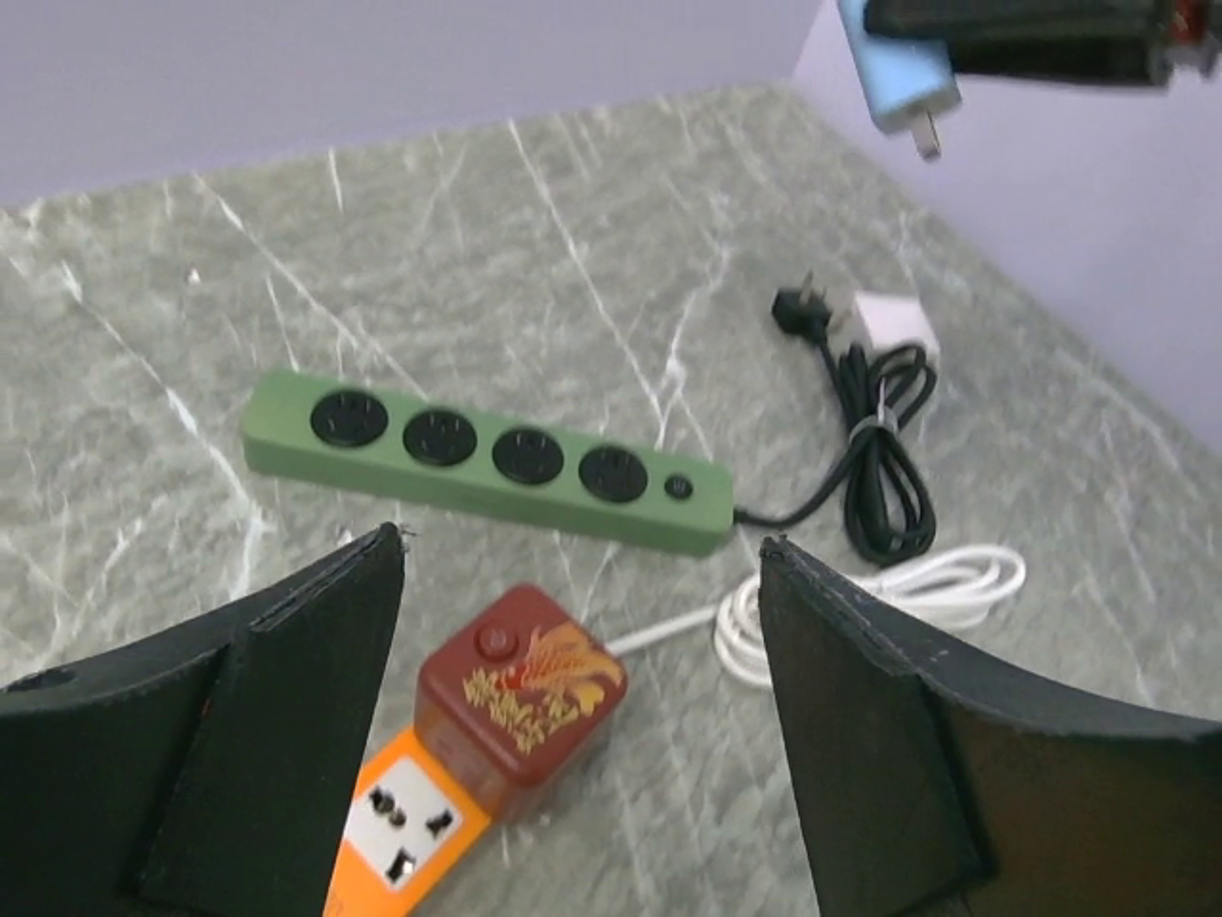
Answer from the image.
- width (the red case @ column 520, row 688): 0.070 metres
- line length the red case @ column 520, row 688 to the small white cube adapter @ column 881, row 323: 0.388 metres
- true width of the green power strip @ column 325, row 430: 0.052 metres
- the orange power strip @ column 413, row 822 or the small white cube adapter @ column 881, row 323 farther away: the small white cube adapter
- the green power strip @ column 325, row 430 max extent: 0.247 metres
